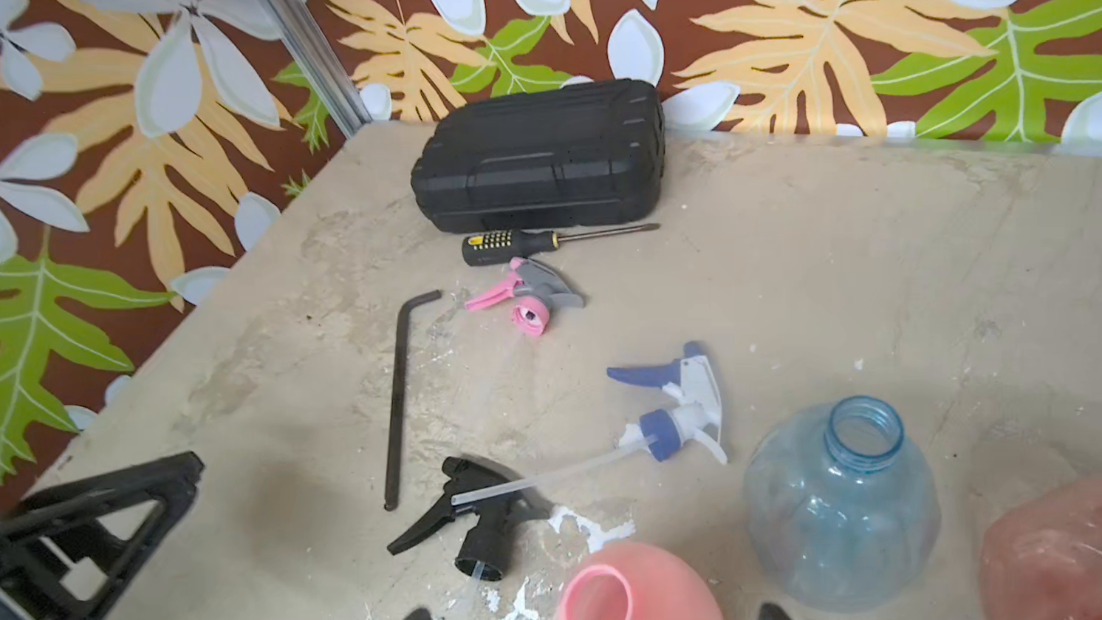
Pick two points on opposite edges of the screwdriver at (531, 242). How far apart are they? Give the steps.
Real size ≈ 19.1 cm
Edges: (461, 251), (659, 227)
Apparent size = √((659 - 461)² + (251 - 227)²) = 199 px
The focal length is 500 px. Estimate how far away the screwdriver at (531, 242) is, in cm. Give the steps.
Depth = focal length · real size / apparent size = 500 · 19.1 / 199 = 48.0 cm
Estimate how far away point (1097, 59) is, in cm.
38.2
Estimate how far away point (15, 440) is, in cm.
51.5
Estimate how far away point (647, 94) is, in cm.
47.6
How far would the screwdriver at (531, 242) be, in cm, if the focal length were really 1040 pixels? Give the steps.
Depth = focal length · real size / apparent size = 1040 · 19.1 / 199 = 99.8 cm
